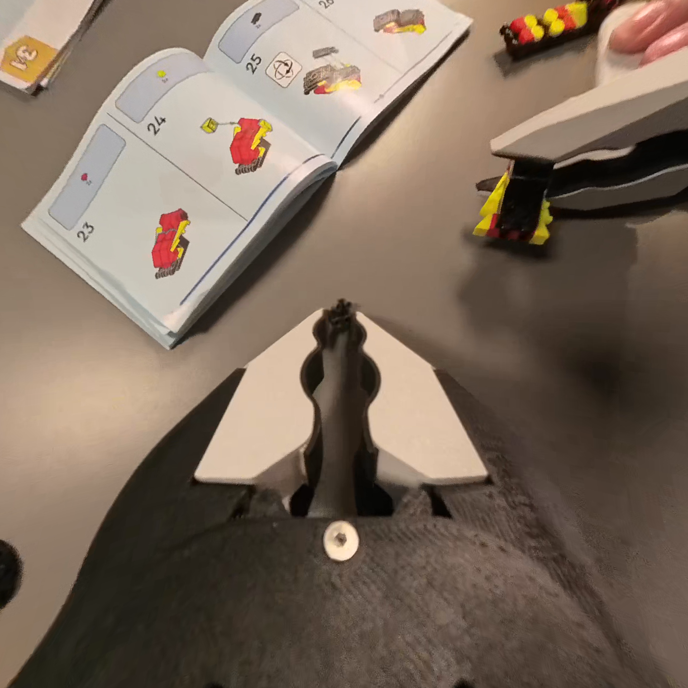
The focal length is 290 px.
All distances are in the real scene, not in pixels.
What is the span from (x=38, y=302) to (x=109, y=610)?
0.170 metres

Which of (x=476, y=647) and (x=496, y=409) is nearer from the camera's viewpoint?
(x=476, y=647)

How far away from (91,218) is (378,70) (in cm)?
17.9

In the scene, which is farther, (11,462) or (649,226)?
(649,226)

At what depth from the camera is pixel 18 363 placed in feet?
0.467

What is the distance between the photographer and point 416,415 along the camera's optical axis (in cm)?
7.9

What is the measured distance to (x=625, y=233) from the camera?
0.171m

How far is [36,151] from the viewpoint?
0.514ft

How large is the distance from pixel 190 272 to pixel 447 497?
141 mm

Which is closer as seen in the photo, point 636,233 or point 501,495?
point 501,495

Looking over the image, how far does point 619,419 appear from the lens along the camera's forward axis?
0.155 meters

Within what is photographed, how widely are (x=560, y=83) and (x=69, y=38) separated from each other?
0.294 m

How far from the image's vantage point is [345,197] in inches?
6.48

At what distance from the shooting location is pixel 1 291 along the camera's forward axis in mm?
146

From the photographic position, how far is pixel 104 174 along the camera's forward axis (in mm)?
146

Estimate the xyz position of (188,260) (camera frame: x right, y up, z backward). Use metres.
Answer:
(-0.076, 0.041, -0.140)

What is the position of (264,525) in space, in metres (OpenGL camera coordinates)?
(-0.014, -0.033, -0.052)

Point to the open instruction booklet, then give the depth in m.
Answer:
(223, 149), 0.142 m
